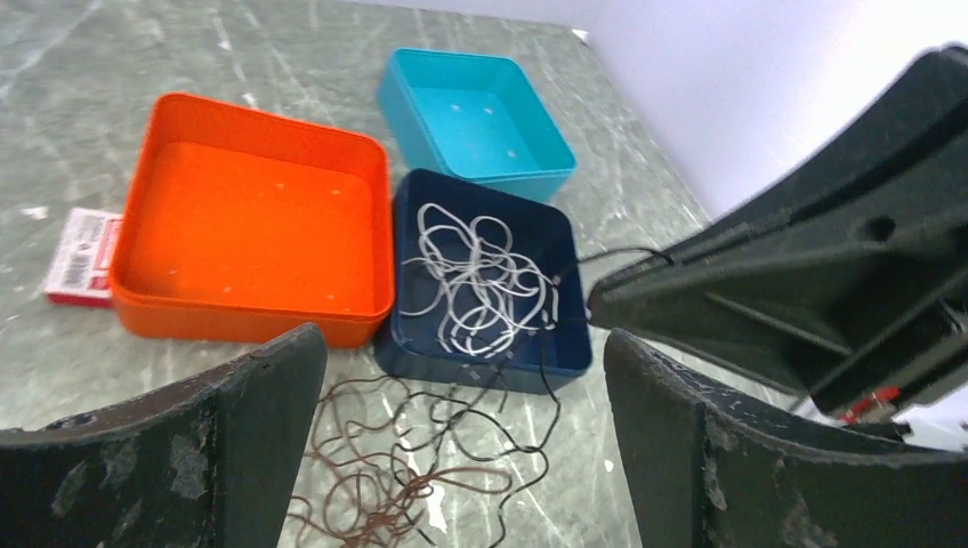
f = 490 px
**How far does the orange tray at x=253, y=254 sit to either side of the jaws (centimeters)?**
18cm left

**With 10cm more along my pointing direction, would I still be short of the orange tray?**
yes

